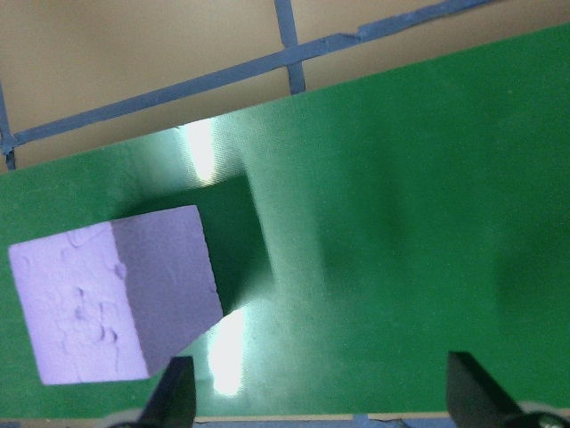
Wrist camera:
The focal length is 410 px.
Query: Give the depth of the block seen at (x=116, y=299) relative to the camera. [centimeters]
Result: 15.6 cm.
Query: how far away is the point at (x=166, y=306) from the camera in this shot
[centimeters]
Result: 17.2 cm.
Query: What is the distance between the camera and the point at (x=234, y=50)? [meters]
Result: 0.264 m.
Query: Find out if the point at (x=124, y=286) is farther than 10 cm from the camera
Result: Yes.
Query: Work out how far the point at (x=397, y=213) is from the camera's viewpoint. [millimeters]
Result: 181 mm.
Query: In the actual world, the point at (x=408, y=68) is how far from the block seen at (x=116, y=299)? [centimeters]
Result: 14.9 cm.
